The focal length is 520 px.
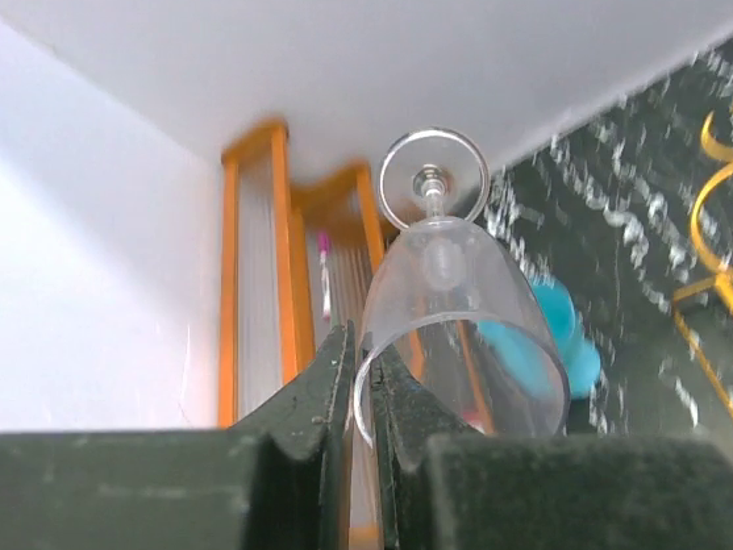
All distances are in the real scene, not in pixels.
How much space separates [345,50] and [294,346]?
372mm

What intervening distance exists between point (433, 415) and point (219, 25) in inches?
23.50

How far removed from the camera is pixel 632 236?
645mm

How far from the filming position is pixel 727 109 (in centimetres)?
64.2

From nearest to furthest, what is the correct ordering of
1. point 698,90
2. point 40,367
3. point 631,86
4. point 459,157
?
point 459,157 → point 40,367 → point 698,90 → point 631,86

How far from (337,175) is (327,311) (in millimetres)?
215

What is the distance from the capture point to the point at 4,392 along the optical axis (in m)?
0.357

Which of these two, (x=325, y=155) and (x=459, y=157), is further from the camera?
(x=325, y=155)

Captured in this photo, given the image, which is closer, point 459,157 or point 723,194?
point 459,157

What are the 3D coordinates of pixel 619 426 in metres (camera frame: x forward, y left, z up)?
(0.567, -0.281, -0.169)

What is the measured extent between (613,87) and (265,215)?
529 millimetres

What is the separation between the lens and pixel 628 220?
65.5cm

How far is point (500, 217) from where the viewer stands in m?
0.763

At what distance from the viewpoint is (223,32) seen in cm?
57.8

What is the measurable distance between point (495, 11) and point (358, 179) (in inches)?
10.92

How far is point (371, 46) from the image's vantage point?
0.631 metres

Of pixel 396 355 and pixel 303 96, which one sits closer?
pixel 396 355

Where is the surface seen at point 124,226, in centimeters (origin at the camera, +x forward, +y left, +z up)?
(52.2, 24.5, 4.9)

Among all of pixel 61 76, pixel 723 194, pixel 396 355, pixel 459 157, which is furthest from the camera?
pixel 723 194

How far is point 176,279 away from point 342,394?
499mm

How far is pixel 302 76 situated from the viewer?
64.4cm

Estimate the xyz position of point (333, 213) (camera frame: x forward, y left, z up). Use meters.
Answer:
(0.761, 0.048, 0.090)

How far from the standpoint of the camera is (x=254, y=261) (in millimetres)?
599
